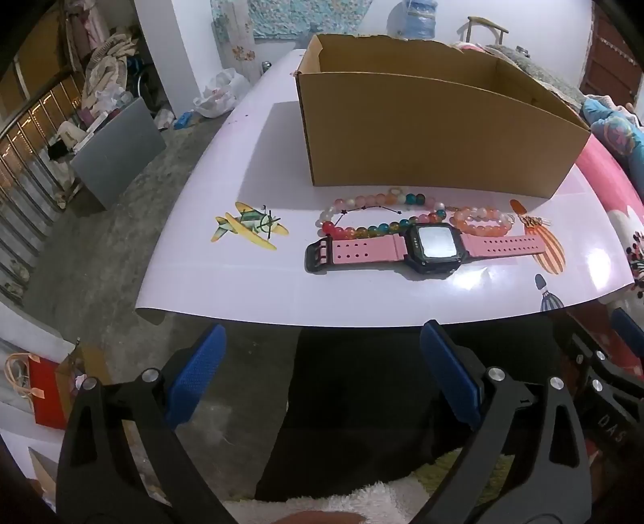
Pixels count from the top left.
How far is the cardboard box at 423,133 from me, looking through this camera? (in cm) No need to be exact. Use a full sentence.
=> In camera coordinates, the cardboard box at 423,133 has a depth of 17 centimetres.
Guess how far the pink watch at 423,248 is from the lens. (in cm) No need to be exact. Use a full sentence.
=> The pink watch at 423,248 appears at a camera distance of 16 centimetres.
Report the depth value at the counter at 250,290. (in cm) No need to be exact. Use a full sentence.
=> The estimated depth of the counter at 250,290 from the camera is 18 centimetres.
More than 50 centimetres between the camera and the point at 205,186?
=> no
In this image, which is closer: the point at 268,416 or the point at 226,216? Use a full sentence.
=> Measured from the camera, the closer of the point at 268,416 and the point at 226,216 is the point at 226,216.
distance camera the point at 506,194
(in cm) No need to be exact. Use a full sentence.
=> Measured from the camera, the point at 506,194 is 21 centimetres away.
Depth to the point at 439,148, please. (in cm) No need to be exact. Use a full sentence.
=> Looking through the camera, the point at 439,148 is about 18 centimetres away.
